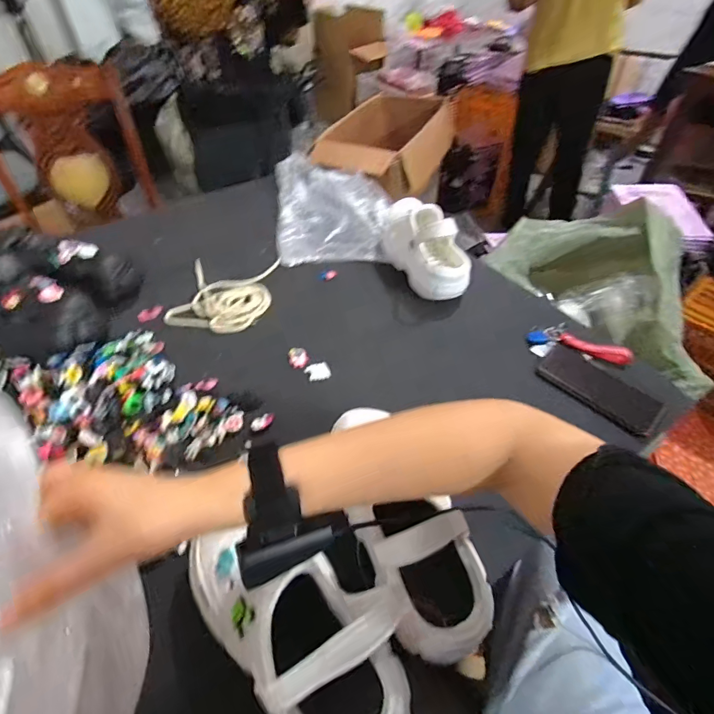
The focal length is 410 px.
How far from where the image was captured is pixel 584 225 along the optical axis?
0.905m

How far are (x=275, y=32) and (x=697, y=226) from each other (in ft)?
4.437

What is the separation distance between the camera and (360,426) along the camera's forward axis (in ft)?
0.959

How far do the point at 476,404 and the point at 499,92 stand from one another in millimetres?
2250

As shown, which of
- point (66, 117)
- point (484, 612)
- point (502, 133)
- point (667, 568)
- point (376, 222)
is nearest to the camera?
point (667, 568)

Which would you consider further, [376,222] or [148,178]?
[148,178]

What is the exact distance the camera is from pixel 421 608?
0.371 metres

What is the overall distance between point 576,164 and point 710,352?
144.7cm

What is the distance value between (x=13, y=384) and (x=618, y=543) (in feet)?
2.413

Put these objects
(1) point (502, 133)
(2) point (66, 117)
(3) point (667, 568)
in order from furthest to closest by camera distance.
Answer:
(1) point (502, 133)
(2) point (66, 117)
(3) point (667, 568)

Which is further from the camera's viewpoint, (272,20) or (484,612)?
(272,20)

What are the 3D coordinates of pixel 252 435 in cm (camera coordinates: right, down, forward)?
(-13.9, 10.5, 54.9)

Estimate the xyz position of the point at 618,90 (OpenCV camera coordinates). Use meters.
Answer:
(1.299, -1.323, 2.039)

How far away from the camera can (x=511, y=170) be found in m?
2.210

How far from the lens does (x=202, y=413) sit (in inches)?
22.11

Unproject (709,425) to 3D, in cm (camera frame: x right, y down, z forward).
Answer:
(114.8, 22.4, 133.8)

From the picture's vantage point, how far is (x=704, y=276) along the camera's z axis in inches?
54.10

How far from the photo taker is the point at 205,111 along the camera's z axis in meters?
1.156

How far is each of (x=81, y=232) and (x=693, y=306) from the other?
203.7 centimetres

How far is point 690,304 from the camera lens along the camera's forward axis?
1356 millimetres

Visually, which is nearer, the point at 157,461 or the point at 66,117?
the point at 157,461

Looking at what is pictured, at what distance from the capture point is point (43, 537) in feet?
0.825

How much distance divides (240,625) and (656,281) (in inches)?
34.03
